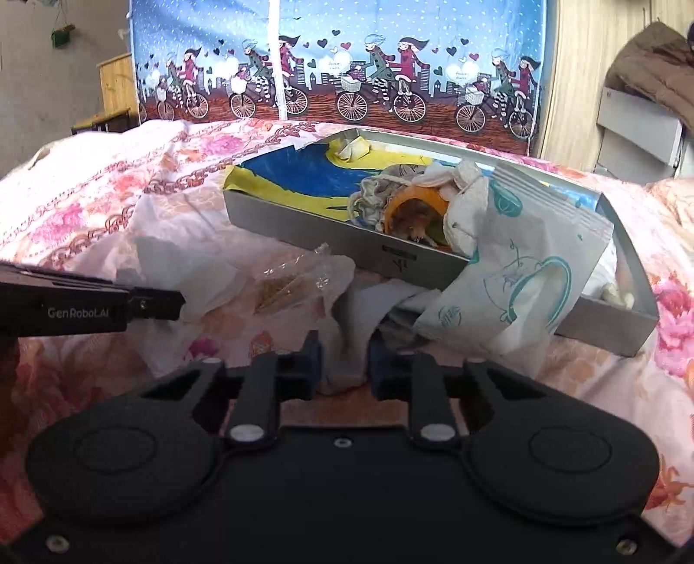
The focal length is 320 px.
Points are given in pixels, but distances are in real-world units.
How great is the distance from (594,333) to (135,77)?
1.534 meters

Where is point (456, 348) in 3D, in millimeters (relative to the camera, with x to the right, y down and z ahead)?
(55, 41, 149)

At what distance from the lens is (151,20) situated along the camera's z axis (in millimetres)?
783

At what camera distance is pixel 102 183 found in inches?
13.28

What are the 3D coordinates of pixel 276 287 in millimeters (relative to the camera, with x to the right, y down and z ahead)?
(-45, 15, 205)

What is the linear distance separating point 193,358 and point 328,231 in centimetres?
12.2

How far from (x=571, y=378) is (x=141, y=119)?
4.994 ft

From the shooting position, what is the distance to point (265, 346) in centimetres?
16.6

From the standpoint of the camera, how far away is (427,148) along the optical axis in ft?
1.302

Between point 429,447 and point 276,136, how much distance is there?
0.502 metres

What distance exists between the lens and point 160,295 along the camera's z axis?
156mm

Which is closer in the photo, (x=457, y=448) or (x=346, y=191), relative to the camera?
(x=457, y=448)

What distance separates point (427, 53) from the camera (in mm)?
753

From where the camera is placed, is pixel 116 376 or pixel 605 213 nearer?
pixel 116 376

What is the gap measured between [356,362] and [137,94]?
1439 mm

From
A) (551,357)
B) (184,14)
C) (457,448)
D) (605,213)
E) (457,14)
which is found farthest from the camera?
(184,14)

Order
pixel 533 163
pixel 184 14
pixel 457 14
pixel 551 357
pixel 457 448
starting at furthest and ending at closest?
1. pixel 184 14
2. pixel 457 14
3. pixel 533 163
4. pixel 551 357
5. pixel 457 448

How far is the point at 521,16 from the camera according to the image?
624 mm

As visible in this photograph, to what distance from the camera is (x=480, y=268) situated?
0.140m

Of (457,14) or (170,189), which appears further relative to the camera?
(457,14)

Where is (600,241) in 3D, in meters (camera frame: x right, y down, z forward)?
(0.117, -0.011, 0.114)

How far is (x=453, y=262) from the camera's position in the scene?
17.8 centimetres

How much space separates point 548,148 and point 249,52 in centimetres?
100.1
